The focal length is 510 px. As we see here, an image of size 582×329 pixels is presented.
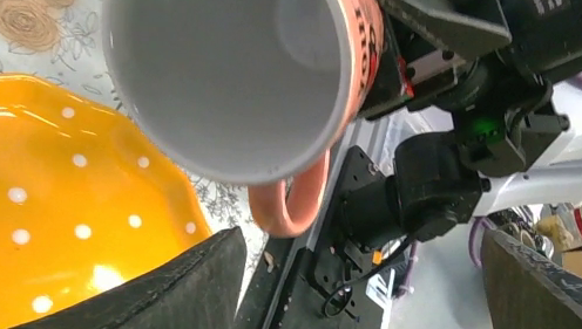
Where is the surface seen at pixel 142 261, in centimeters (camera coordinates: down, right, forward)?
(5.5, -8.1, 29.5)

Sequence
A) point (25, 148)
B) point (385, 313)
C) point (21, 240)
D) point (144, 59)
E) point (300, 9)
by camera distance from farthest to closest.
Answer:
point (385, 313) > point (25, 148) > point (21, 240) > point (300, 9) > point (144, 59)

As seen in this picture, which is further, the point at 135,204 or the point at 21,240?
the point at 135,204

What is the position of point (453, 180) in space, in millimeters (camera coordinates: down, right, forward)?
(14, 139, 416)

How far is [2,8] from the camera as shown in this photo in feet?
1.158

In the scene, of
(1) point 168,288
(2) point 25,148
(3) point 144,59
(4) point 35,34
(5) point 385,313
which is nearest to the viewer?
(1) point 168,288

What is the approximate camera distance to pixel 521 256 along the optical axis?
4.21 inches

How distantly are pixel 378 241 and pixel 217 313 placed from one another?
39.2 cm

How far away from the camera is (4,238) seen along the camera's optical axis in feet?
0.834

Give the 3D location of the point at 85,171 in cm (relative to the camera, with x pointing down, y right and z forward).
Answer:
(0.4, -11.1, 29.5)

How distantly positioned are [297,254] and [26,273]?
24.2cm

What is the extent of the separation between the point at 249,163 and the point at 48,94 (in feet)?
0.620

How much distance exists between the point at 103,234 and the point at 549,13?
269mm

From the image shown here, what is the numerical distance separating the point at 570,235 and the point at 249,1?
96.9 cm

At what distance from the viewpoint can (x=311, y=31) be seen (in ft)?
0.609

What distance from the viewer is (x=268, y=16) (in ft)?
0.617

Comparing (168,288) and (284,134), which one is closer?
(168,288)

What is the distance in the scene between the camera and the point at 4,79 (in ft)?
0.895

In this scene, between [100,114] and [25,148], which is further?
[100,114]

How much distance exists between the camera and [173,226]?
316 millimetres

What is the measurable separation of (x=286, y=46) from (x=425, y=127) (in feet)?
1.894

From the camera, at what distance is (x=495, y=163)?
0.339 m

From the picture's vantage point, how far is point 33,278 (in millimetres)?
254
